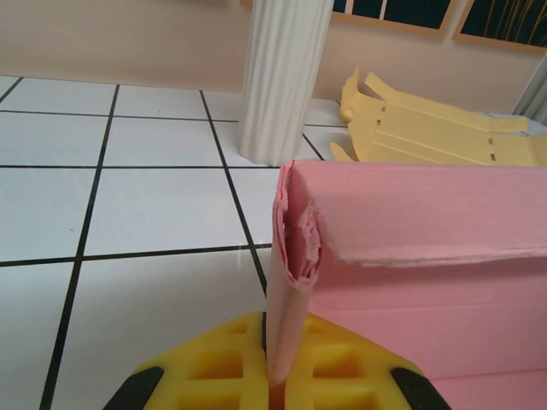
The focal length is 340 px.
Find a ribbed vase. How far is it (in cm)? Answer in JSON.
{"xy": [287, 27], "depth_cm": 23.9}
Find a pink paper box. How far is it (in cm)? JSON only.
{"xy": [422, 258], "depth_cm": 5.3}
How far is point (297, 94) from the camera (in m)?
0.271
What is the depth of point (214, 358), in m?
0.071
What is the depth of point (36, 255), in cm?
18.3
